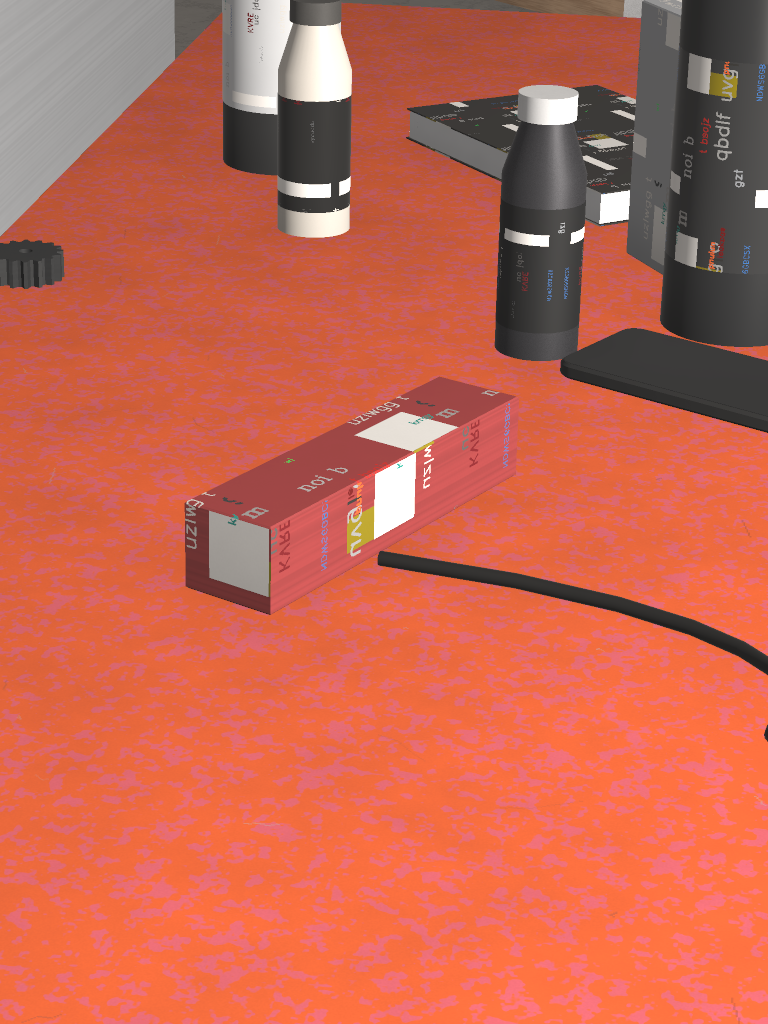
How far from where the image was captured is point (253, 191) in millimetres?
1532

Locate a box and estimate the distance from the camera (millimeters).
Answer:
(348, 494), 1000 millimeters

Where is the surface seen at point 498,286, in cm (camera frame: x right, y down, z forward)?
(5.9, -11.6, 125.8)

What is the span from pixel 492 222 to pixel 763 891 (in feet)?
2.465

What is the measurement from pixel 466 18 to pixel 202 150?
1.544ft

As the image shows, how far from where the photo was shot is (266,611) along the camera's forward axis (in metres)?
0.975

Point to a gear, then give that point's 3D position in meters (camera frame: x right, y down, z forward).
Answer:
(30, 264), at (-0.195, -0.136, 1.344)

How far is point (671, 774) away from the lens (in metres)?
0.864

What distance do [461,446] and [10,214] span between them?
26.57 inches

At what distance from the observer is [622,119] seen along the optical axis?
5.362 feet

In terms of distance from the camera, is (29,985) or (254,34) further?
(254,34)

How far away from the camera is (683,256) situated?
1279 millimetres

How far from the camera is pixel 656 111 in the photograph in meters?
1.372

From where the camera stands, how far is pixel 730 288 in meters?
1.270

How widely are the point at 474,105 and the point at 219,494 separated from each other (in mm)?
736

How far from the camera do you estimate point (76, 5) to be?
70.08 inches

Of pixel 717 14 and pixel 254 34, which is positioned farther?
pixel 254 34

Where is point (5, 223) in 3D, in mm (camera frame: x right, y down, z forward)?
(-255, -194, 1642)

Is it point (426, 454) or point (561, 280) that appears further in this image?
point (561, 280)
